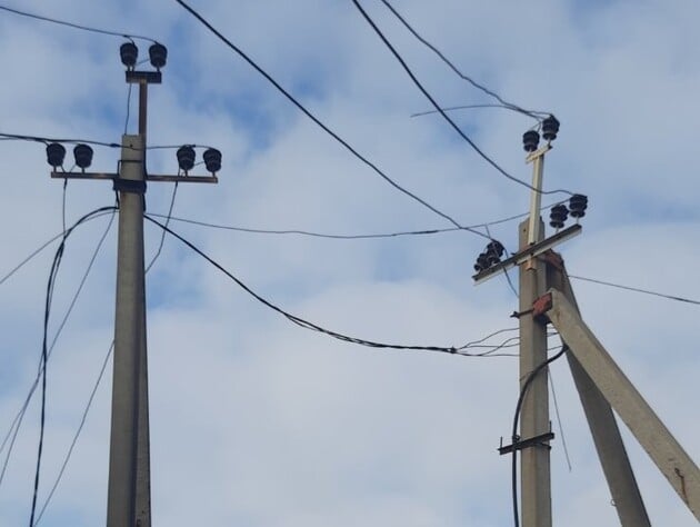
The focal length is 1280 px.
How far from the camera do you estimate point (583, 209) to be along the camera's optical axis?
1361cm

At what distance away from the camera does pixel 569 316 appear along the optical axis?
13.0m

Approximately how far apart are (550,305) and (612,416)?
1293 millimetres

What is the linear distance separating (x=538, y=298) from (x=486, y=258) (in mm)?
958

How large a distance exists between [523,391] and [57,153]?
524cm

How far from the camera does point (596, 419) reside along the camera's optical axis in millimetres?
12969

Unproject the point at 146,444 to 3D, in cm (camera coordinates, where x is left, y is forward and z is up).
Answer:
(183, 1144, -162)

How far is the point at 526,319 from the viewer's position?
1341cm

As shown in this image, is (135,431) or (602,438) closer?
(135,431)

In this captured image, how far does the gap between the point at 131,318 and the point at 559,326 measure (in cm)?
443

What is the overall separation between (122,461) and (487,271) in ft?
16.7

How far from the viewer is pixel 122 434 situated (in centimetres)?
1082

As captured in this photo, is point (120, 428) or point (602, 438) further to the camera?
point (602, 438)

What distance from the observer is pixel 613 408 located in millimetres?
12227

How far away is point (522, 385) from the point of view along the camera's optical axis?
13.0 m

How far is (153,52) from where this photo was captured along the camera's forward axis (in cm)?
1310

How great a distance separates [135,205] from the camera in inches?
479

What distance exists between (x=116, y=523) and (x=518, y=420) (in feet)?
14.4

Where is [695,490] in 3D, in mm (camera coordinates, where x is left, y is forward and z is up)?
(-3041, 11258, -2003)

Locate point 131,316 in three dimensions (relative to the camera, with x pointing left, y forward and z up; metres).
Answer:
(1.96, 11.48, -0.47)
